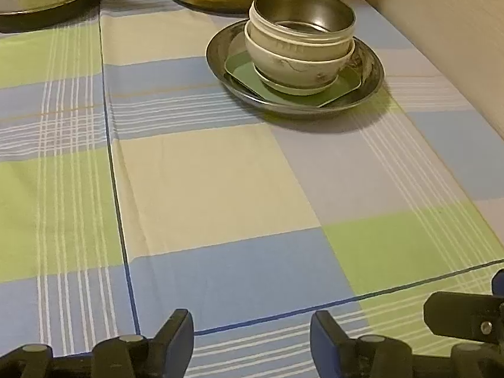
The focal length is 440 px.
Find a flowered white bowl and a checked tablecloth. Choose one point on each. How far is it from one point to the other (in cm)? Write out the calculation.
Flowered white bowl: pixel (294, 65), depth: about 44.1 cm
Checked tablecloth: pixel (205, 192), depth: about 40.6 cm
Gap in the image plane: about 16.0 cm
Depth gap = 44.1 - 40.6 = 3.5 cm
Distance = sqrt(gap in the image plane^2 + depth gap^2) = sqrt(16.0^2 + 3.5^2) = 16.4 cm
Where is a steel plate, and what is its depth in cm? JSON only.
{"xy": [363, 92], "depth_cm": 48.2}
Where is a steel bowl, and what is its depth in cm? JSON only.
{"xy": [303, 15], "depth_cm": 48.1}
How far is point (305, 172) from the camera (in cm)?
43.3
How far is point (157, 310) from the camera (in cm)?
32.8
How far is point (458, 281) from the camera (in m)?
0.363
